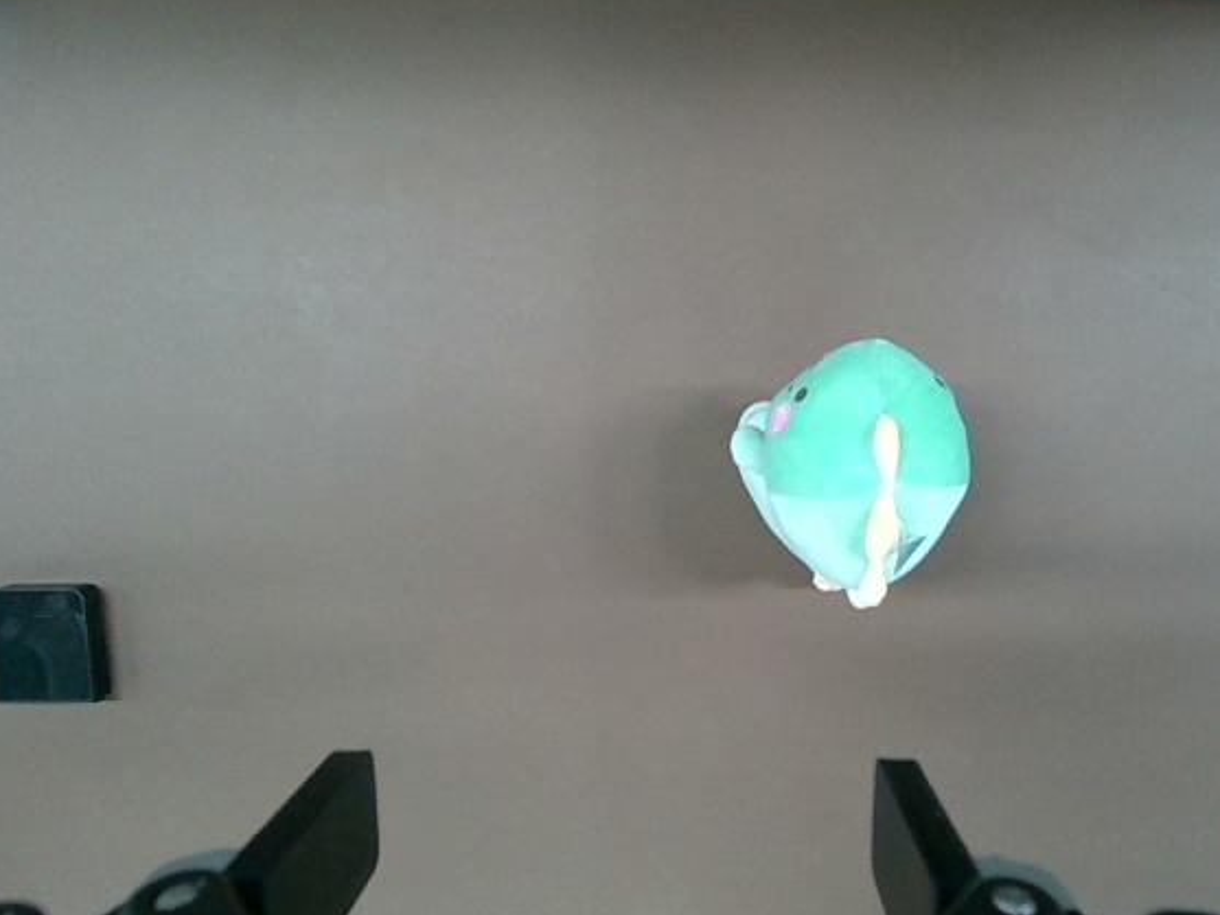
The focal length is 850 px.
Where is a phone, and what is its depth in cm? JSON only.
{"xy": [47, 642], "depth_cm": 59.3}
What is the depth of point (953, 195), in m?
0.557
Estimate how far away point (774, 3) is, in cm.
54.8
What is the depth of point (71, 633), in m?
0.592
